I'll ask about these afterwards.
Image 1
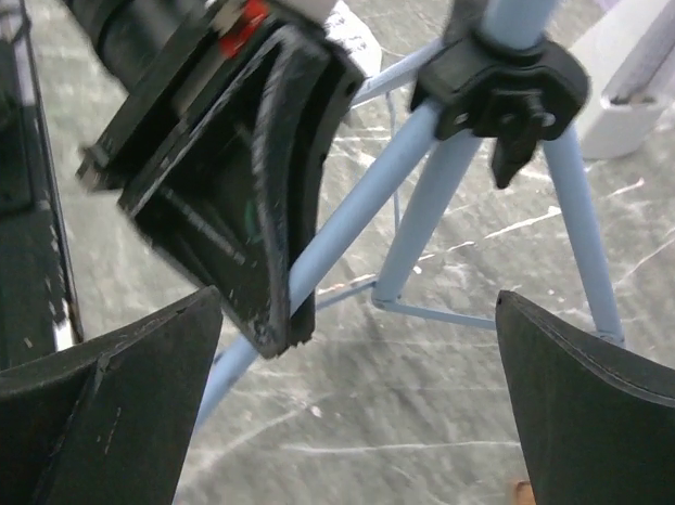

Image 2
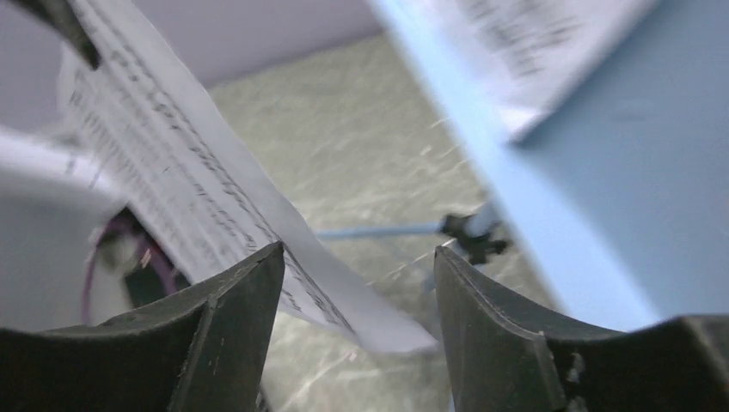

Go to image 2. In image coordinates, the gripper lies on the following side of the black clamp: left.
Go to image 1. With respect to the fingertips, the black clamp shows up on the right side of the frame.
